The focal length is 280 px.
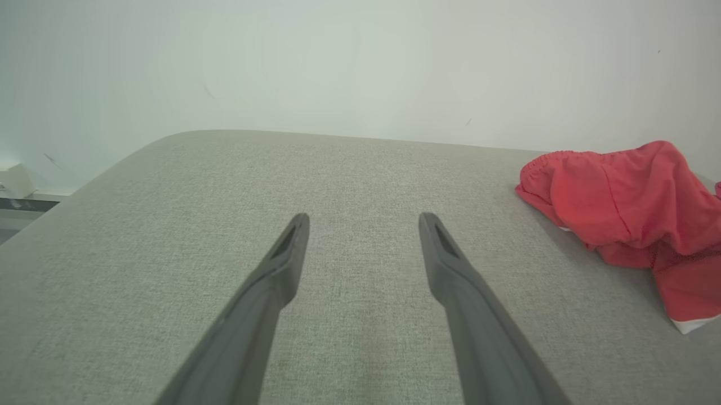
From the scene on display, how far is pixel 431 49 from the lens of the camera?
0.537 meters

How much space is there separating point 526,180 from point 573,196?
55 mm

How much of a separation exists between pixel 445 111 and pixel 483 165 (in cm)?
27.7

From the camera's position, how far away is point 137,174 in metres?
0.318

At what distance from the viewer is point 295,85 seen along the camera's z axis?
573 millimetres

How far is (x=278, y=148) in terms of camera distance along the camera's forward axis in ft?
1.266

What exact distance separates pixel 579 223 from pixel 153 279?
0.350 metres

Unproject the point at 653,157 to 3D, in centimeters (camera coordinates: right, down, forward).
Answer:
(25.3, -5.0, 22.1)

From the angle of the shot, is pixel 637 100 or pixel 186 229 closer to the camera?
pixel 186 229

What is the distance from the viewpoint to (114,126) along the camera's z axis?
2.016 feet

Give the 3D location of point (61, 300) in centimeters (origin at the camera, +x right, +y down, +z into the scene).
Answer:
(-21.2, 6.2, 18.1)

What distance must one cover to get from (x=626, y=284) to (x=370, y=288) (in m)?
0.223

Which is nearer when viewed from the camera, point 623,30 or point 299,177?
point 299,177

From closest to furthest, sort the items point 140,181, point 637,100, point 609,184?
1. point 609,184
2. point 140,181
3. point 637,100

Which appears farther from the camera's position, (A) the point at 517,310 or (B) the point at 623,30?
(B) the point at 623,30

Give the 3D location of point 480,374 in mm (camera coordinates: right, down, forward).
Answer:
(28, 37, 61)

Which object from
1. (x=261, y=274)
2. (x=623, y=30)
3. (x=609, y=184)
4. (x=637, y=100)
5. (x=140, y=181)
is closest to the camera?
(x=261, y=274)

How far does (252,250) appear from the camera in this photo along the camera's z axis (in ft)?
0.731

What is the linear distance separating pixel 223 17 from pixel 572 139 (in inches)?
31.81

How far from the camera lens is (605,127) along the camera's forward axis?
2.036 feet

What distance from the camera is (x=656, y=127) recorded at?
24.34 inches

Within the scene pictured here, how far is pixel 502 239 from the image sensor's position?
0.828 feet

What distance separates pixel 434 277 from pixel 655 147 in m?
0.285
